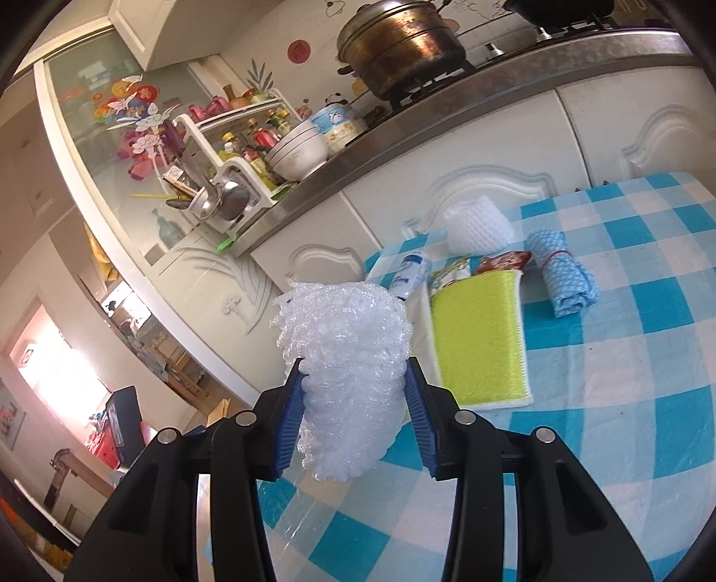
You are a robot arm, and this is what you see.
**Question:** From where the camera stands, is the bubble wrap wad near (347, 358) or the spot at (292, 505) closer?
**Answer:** the bubble wrap wad near (347, 358)

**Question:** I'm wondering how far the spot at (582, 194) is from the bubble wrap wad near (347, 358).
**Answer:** ~0.400 meters

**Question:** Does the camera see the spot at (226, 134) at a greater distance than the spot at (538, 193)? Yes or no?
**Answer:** yes

